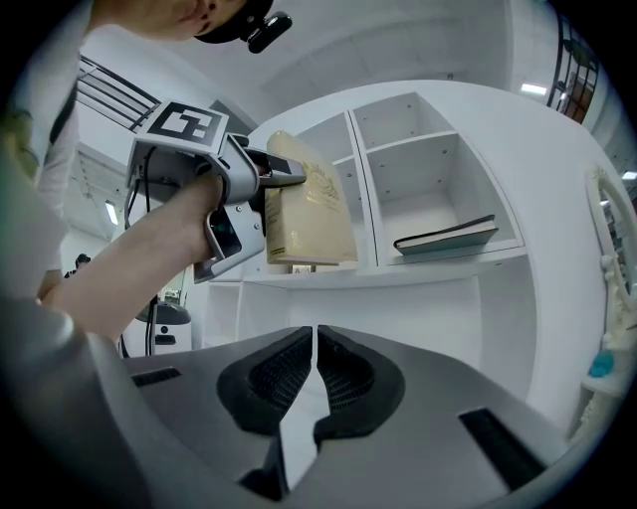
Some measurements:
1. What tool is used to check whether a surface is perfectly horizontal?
A spirit level
2. Does the spot at <401, 159> sit beyond the 700 mm mark from the camera? Yes or no?
no
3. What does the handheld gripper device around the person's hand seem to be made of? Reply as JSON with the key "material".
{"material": "metal or plastic"}
4. is the book located at <312, 214> nearer to camera compared to the spot at <410, 326>
Yes or no?
yes
5. How much deeper does the spot at <390, 222> sit in the image than the spot at <226, 168>? Roughly is fine.
Looks like 417 mm.
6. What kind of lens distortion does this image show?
Curved, fisheye-style distortion
7. Please estimate how far the spot at <240, 241> lies from the book located at <312, 214>. Roughly is fine.
Around 120 mm, point to point.
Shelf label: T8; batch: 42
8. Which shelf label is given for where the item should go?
The shelf label given is T8.
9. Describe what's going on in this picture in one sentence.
Seen through a wide-angle gripper camera, a person uses another handheld gripper to hold a thick cream-coloured book in front of a white shelving unit.
